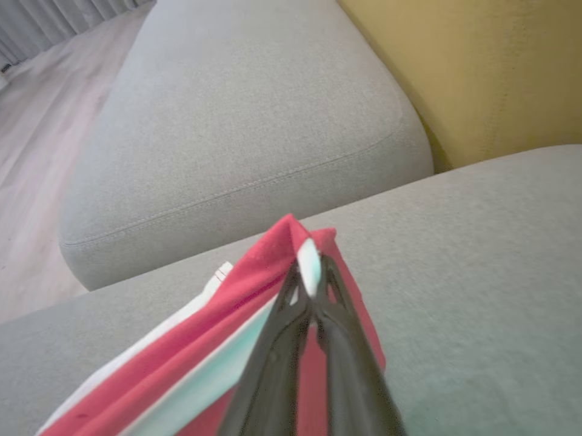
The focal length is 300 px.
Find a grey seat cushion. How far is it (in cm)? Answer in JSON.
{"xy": [258, 128], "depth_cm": 39.4}
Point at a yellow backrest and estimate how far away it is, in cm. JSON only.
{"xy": [528, 74], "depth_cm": 28.9}
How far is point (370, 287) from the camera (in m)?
0.215
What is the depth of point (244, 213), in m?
0.393
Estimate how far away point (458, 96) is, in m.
0.359
